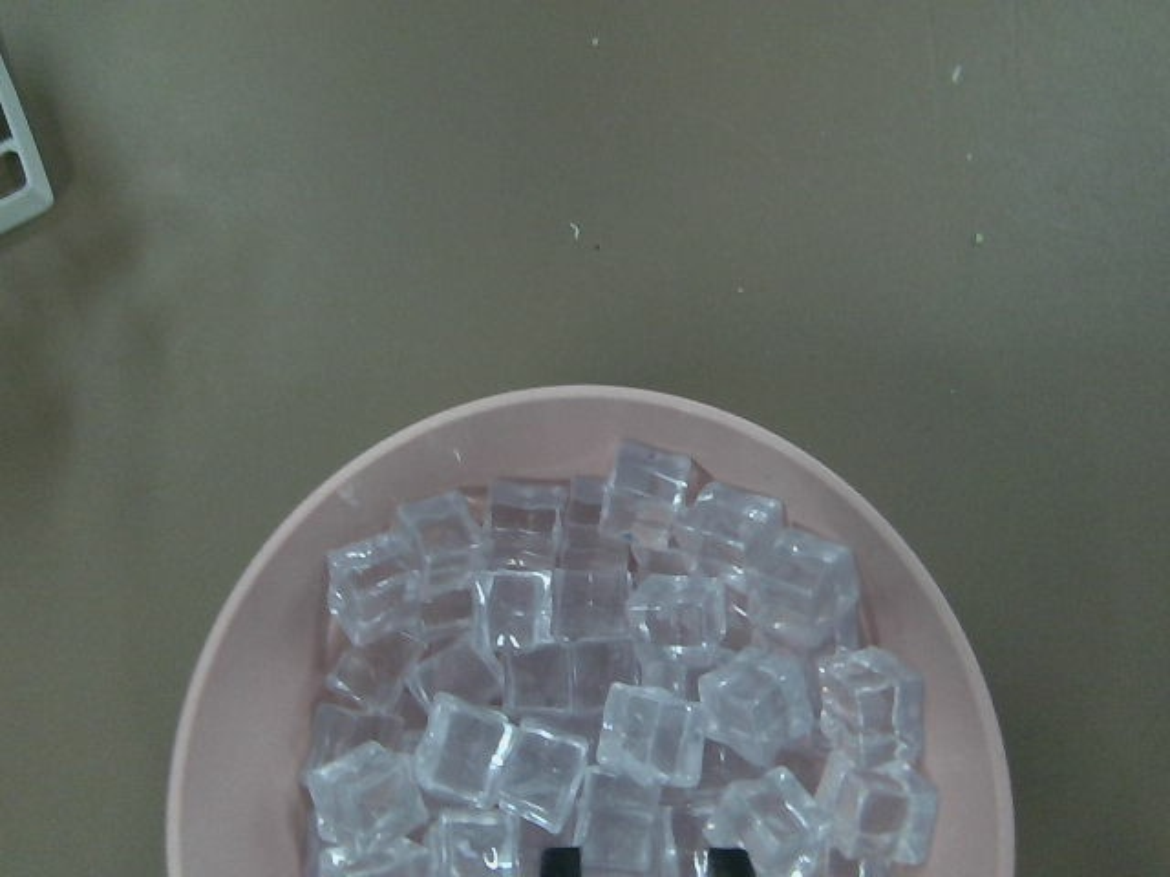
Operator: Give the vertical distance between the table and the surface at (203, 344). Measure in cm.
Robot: 0
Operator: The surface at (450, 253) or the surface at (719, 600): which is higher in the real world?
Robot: surface at (719, 600)
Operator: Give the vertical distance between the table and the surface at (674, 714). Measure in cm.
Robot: 6
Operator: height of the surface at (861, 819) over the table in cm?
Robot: 6
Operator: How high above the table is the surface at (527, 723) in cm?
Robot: 6
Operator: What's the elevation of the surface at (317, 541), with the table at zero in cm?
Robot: 7
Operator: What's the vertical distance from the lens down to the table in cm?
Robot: 31
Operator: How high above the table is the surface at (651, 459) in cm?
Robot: 7
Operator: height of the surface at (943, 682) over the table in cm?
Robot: 7
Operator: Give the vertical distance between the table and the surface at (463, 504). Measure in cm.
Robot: 6
